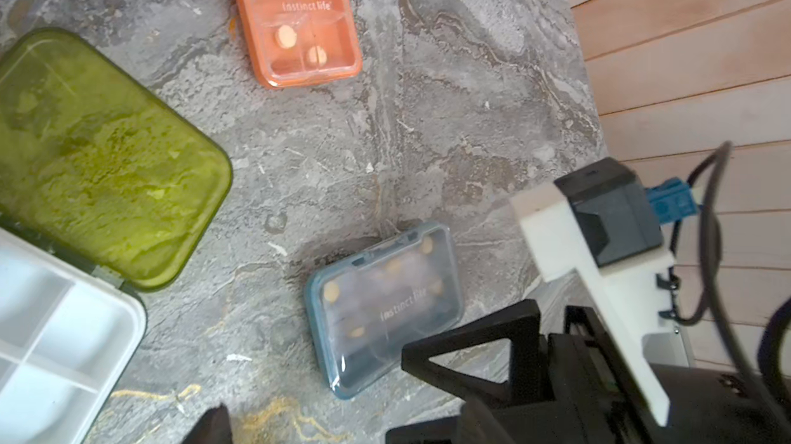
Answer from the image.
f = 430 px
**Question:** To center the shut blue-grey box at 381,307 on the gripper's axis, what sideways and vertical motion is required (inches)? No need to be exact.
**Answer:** Right 1 inch, down 4 inches.

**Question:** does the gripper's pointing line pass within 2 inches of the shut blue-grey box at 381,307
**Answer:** No.

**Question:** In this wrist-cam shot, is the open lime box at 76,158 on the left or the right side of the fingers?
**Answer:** Left.

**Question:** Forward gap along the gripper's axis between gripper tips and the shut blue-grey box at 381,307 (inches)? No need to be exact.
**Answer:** 5 inches.

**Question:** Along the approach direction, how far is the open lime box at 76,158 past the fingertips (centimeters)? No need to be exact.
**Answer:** 10 centimeters.

